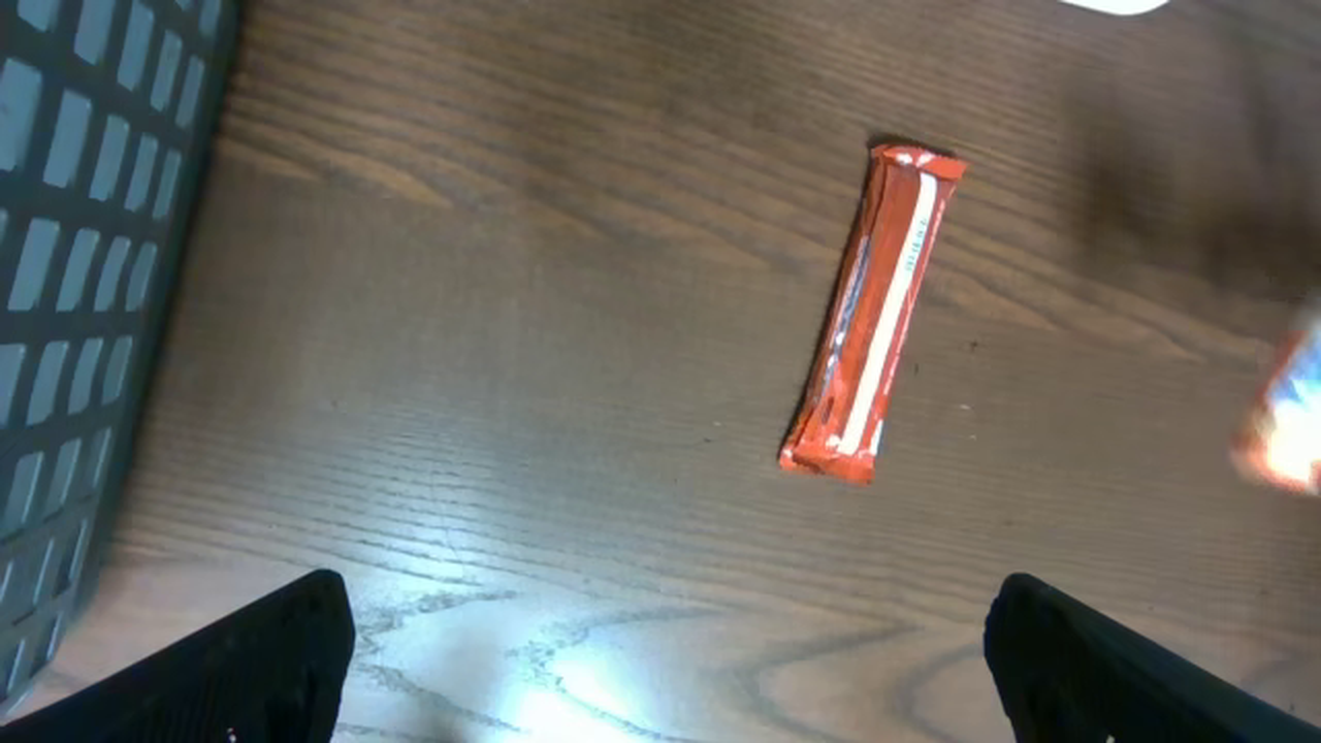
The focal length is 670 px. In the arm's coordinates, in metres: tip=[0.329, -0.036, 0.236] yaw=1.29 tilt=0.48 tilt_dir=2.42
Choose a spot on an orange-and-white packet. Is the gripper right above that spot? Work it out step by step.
Orange-and-white packet: at (832, 444)
Where the gripper would land: (554, 428)
Offset right in the picture ≈ 0.142 m
Offset up in the picture ≈ -0.009 m
Picture right, in the arm's axes = (cos(yaw), sin(yaw)) = (cos(1.29), sin(1.29)) = (0.277, 0.961)
Picture up, in the arm's axes = (-sin(yaw), cos(yaw)) = (-0.961, 0.277)
Move = offset right × picture right + offset up × picture up = 0.142 × (0.277, 0.961) + (-0.009) × (-0.961, 0.277) = (0.048, 0.134) m
Target = tip + move = (0.329, -0.036) + (0.048, 0.134) = (0.377, 0.098) m
Length of the move = √(0.048² + 0.134²) = 0.142 m
Lined up (within 0.02 m)? 0.142 ≥ 0.02, so no
